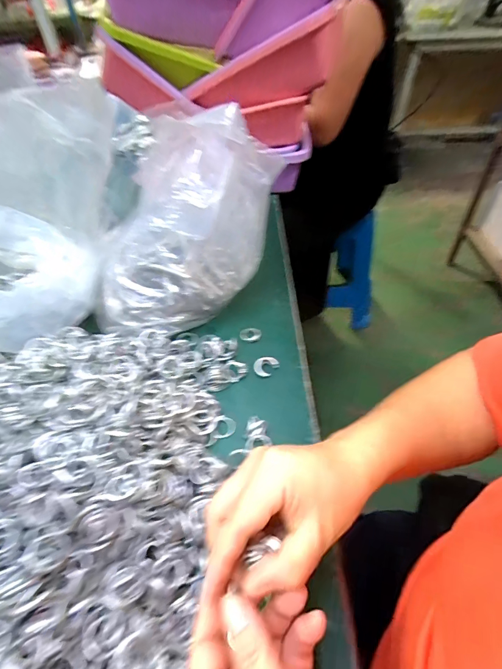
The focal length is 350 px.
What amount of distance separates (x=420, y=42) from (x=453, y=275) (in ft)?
2.733

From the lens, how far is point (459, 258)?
1.436 metres

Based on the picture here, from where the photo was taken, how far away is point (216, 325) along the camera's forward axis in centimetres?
47.3

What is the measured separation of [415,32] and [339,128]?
53.9 centimetres

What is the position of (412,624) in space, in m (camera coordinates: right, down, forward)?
(0.122, 0.219, 0.266)

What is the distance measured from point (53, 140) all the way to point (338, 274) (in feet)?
4.550

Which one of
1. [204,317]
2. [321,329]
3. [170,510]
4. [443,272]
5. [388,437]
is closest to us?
[388,437]

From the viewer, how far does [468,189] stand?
180.0 centimetres

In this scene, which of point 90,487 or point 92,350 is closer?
point 90,487

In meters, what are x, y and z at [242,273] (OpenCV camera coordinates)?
(-0.012, -0.083, 0.478)

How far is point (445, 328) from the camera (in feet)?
4.357

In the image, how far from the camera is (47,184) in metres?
0.422

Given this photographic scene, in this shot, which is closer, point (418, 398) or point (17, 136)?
point (418, 398)

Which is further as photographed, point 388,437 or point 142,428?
point 142,428

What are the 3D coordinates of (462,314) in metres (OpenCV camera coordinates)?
(0.819, -0.079, 1.364)

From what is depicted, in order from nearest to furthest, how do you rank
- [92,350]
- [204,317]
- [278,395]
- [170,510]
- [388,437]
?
1. [388,437]
2. [170,510]
3. [92,350]
4. [278,395]
5. [204,317]

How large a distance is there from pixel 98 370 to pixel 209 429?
4.92 inches

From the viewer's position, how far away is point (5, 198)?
442 millimetres

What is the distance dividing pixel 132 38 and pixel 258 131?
292 millimetres

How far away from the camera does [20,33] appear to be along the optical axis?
148.1 cm

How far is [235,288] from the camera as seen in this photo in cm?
46.3

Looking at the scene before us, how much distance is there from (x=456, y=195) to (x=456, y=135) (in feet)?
0.934

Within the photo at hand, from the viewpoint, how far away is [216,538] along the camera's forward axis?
0.205 meters
